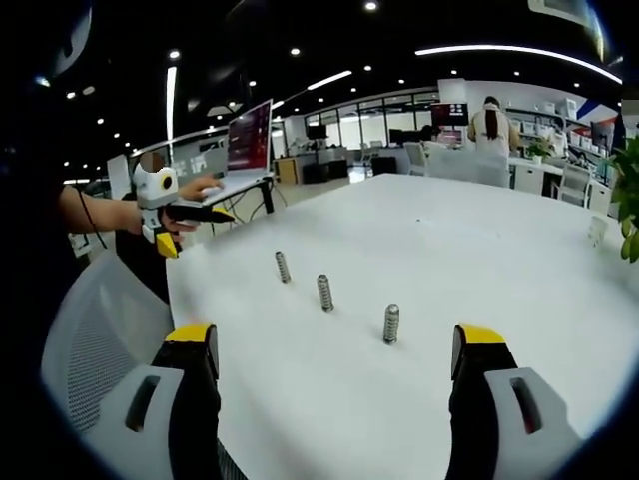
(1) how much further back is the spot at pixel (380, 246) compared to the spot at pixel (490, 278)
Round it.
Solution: 0.17 meters
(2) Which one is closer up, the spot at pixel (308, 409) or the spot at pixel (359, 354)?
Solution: the spot at pixel (308, 409)
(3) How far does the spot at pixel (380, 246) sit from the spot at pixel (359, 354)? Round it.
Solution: 0.27 meters
